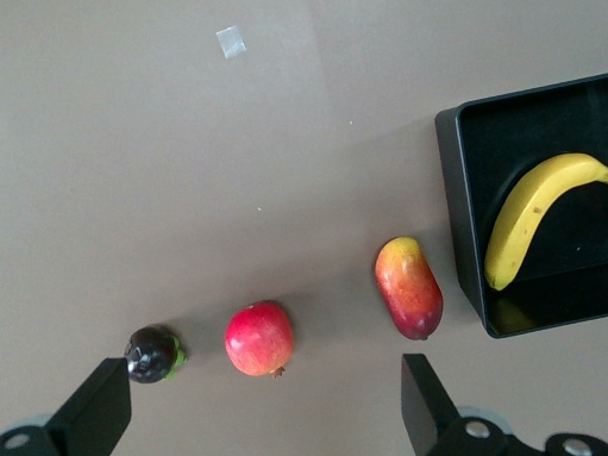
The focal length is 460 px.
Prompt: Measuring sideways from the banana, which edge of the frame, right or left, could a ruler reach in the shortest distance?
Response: right

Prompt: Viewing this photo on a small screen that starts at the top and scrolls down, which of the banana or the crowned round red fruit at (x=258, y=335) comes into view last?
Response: the crowned round red fruit

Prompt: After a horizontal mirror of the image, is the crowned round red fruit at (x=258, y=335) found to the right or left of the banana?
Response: right

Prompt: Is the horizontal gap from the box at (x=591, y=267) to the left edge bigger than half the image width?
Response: yes

